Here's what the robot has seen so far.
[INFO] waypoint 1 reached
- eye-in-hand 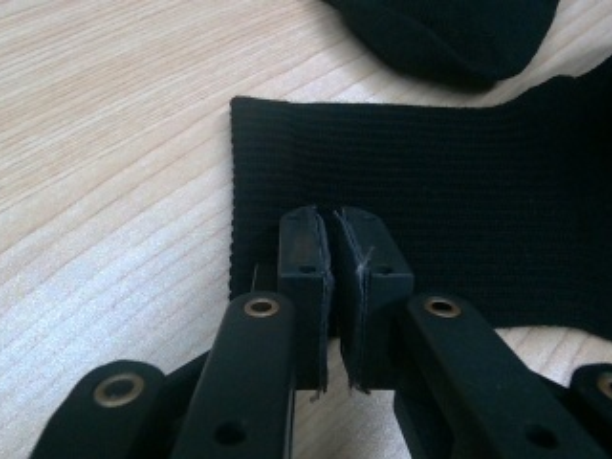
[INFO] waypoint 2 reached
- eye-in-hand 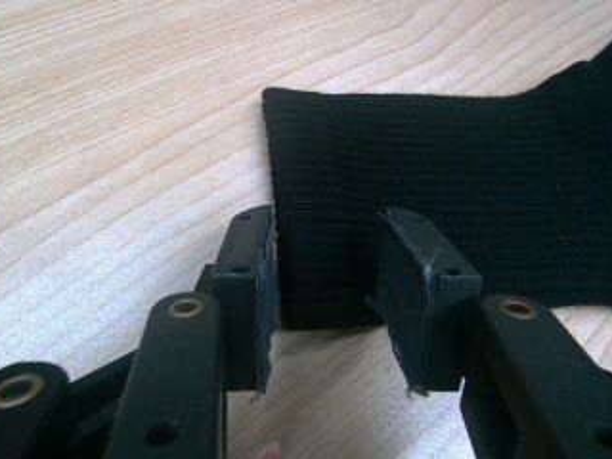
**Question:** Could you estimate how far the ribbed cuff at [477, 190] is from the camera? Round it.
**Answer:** roughly 5 inches

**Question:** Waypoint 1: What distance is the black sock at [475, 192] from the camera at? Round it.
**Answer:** roughly 5 inches

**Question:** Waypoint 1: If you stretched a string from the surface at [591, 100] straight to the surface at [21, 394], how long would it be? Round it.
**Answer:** roughly 8 inches

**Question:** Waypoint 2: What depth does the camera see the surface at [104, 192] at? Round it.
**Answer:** roughly 5 inches

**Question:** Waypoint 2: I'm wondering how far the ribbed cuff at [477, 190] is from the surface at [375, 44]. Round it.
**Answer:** roughly 3 inches

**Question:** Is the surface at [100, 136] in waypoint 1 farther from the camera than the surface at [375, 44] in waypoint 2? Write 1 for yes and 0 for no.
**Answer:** 0

